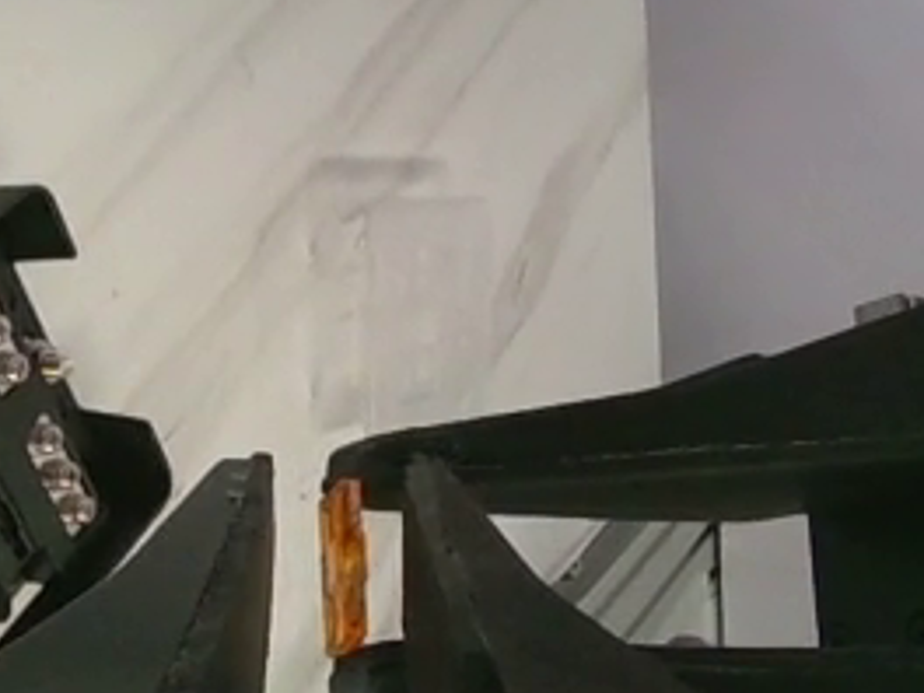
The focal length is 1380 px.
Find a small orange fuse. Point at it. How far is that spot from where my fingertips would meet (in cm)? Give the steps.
Where the fingertips would meet: at (278, 471), depth ≈ 15.0 cm
Small orange fuse: at (341, 502), depth ≈ 15.4 cm
Ahead = object depth - fingertip depth = 15.4 - 15.0 = 0.4 cm
Right of the fingertips ≈ 0.7 cm
Down from the fingertips ≈ 0.4 cm
Straight-line distance = sqrt(ahead^2 + right^2 + down^2) = sqrt(0.4^2 + 0.7^2 + 0.4^2) = 0.9 cm
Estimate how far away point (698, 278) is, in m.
0.749
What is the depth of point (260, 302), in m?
0.403
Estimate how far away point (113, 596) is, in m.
0.105
